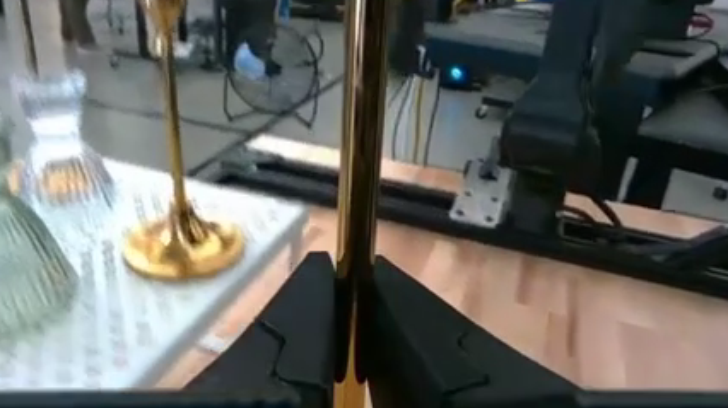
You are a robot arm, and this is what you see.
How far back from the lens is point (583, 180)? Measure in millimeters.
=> 573
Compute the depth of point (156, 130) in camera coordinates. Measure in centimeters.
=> 310.4
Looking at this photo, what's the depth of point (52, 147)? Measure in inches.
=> 11.6
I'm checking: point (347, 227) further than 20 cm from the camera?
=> nope
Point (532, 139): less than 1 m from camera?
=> yep
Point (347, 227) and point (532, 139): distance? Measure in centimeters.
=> 49.0
